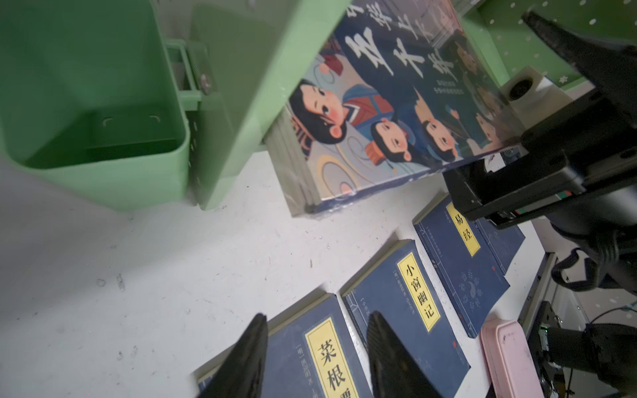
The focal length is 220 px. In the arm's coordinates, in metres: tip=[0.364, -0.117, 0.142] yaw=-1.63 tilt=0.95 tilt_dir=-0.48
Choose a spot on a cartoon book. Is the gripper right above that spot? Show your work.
Cartoon book: pixel (397, 113)
Spot straight below the gripper: (241, 305)
Gap right in the picture ≈ 0.036 m
Gap up in the picture ≈ 0.095 m
Picture right, in the arm's axes = (cos(yaw), sin(yaw)) = (cos(-1.63), sin(-1.63)) = (-0.059, -0.998)
Picture up, in the arm's axes = (-sin(yaw), cos(yaw)) = (0.998, -0.059)
Move = gap right * picture right + gap up * picture up = 0.036 * (-0.059, -0.998) + 0.095 * (0.998, -0.059) = (0.093, -0.042) m
Target = tip + move = (0.364, -0.117) + (0.093, -0.042) = (0.457, -0.159) m
Length of the move = sqrt(0.093^2 + (-0.042)^2) = 0.102 m
Lined up (within 0.02 m)? 0.102 >= 0.02, so no
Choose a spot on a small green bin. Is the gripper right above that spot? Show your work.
Small green bin: pixel (97, 138)
Spot straight below the gripper: (241, 305)
Gap right in the picture ≈ -0.124 m
Gap up in the picture ≈ 0.113 m
Picture right, in the arm's axes = (cos(yaw), sin(yaw)) = (cos(-1.63), sin(-1.63)) = (-0.059, -0.998)
Picture up, in the arm's axes = (-sin(yaw), cos(yaw)) = (0.998, -0.059)
Move = gap right * picture right + gap up * picture up = -0.124 * (-0.059, -0.998) + 0.113 * (0.998, -0.059) = (0.120, 0.117) m
Target = tip + move = (0.364, -0.117) + (0.120, 0.117) = (0.484, 0.000) m
Length of the move = sqrt(0.120^2 + 0.117^2) = 0.168 m
Lined up (within 0.02 m)? 0.168 >= 0.02, so no
